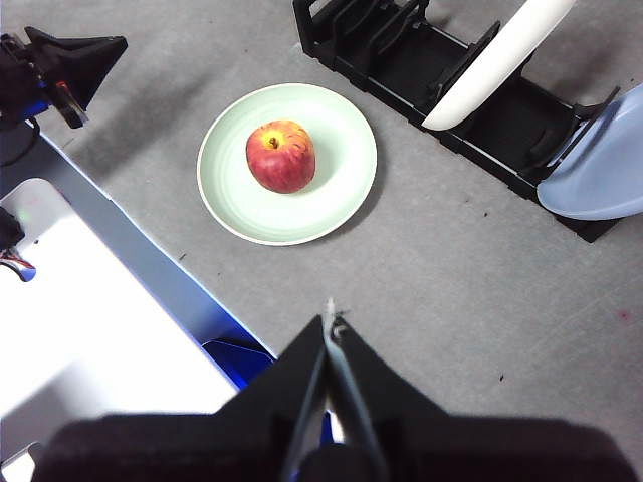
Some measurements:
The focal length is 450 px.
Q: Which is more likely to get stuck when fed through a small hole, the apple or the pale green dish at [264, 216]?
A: the pale green dish
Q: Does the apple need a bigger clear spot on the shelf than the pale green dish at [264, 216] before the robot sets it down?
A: no
